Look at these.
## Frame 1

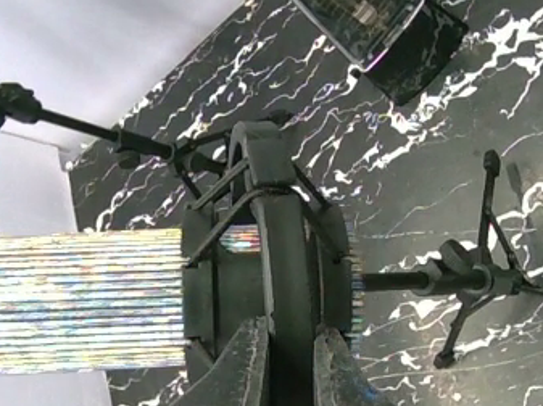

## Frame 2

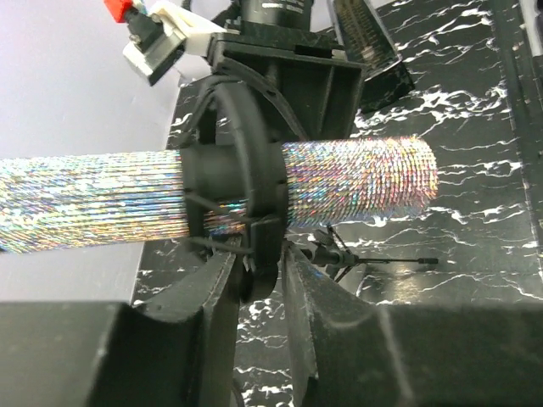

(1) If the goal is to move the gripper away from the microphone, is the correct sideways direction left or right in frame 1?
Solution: left
